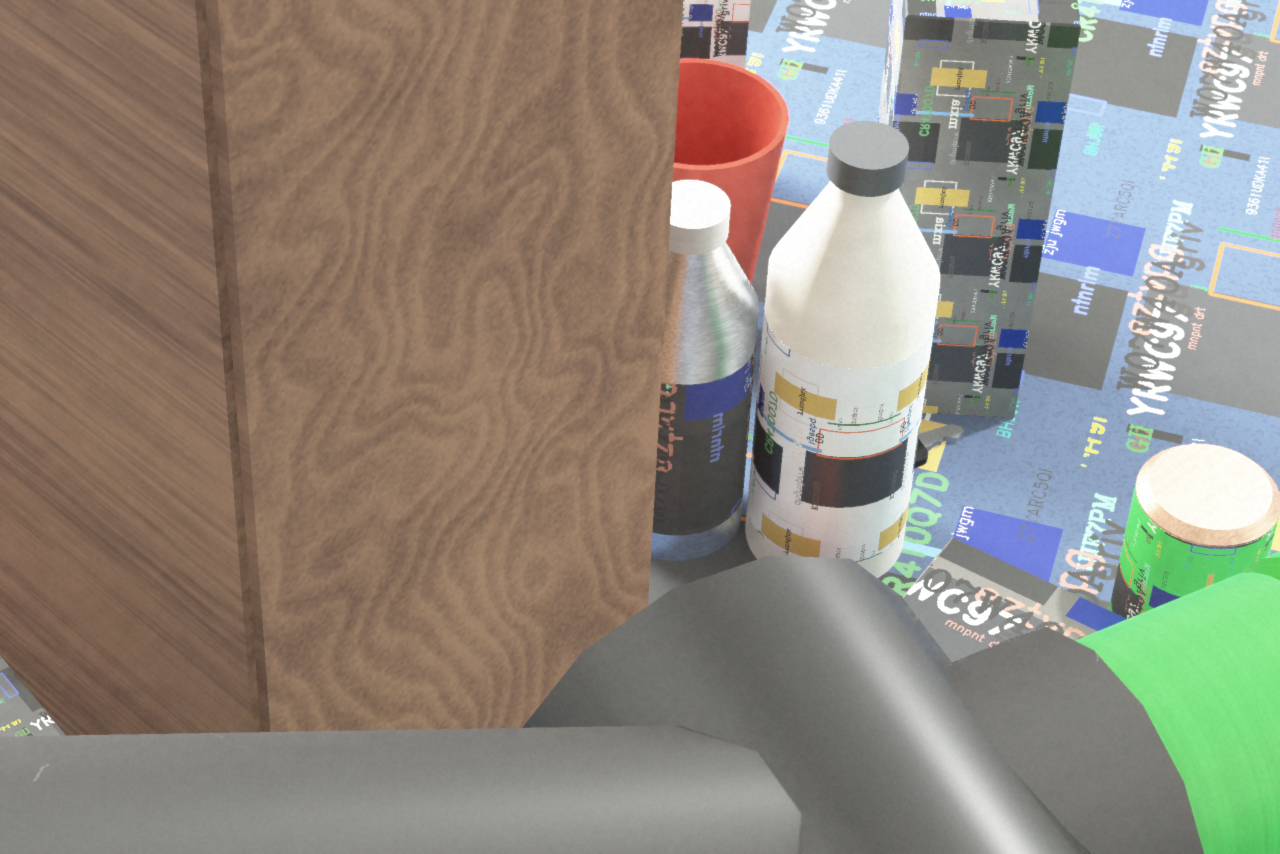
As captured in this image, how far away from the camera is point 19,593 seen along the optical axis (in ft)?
3.475

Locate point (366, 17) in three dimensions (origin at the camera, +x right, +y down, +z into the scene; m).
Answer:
(-0.077, -0.115, 0.820)

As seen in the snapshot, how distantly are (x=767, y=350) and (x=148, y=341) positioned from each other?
12.85 inches

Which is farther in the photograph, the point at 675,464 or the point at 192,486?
the point at 675,464

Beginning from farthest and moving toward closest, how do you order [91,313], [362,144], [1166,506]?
[1166,506]
[91,313]
[362,144]

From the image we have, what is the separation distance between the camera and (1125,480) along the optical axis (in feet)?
4.135

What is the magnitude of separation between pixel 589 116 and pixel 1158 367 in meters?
0.468

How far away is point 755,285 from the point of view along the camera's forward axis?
1.347m

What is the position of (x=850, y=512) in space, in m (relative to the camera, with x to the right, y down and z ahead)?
(0.085, 0.034, 1.175)

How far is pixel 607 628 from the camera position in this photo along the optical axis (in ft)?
3.637

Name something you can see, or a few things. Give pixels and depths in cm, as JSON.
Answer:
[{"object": "box", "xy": [980, 174], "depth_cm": 119.5}]

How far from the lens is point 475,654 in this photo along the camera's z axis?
104.5 centimetres

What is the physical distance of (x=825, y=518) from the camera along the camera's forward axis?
3.863ft

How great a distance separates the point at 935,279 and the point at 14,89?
0.397 m

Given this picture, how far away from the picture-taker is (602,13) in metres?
0.903

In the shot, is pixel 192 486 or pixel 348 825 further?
pixel 192 486

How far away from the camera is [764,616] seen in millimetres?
629

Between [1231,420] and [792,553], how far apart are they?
22.8 cm
